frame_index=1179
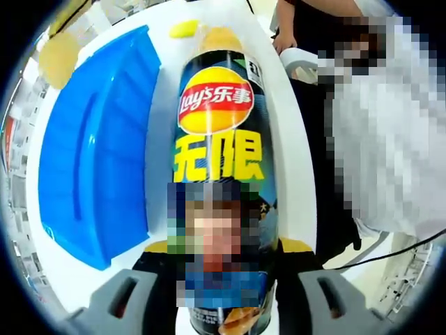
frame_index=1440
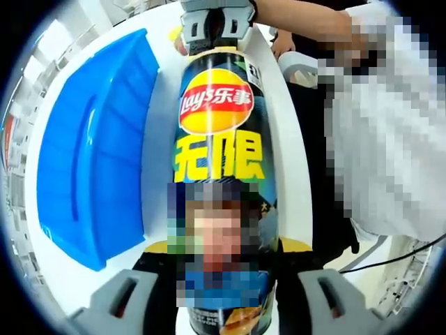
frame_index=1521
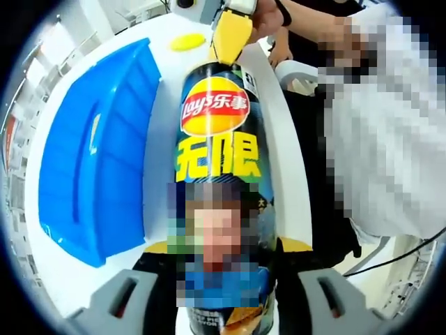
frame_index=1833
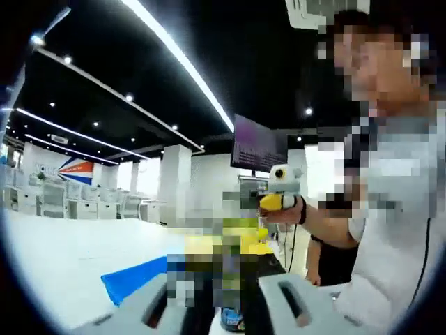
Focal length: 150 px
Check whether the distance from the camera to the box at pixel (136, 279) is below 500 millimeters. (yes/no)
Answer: Yes.
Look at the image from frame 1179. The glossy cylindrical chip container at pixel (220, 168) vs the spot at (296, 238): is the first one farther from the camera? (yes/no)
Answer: No.
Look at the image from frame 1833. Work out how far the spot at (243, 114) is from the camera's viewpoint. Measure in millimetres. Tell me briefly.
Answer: About 3147 millimeters from the camera.
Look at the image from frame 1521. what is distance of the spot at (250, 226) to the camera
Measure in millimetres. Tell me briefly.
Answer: Approximately 63 millimeters.
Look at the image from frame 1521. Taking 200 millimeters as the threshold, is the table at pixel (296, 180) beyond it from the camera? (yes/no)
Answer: No.
